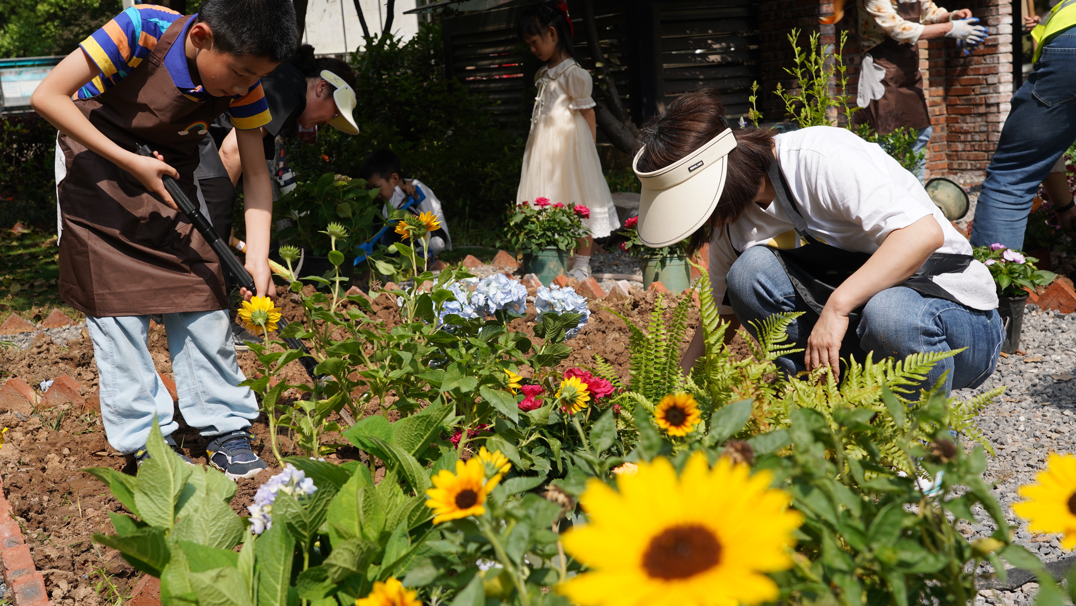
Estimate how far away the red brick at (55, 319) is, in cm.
388.9
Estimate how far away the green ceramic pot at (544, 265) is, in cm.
423.8
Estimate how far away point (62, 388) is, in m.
2.695
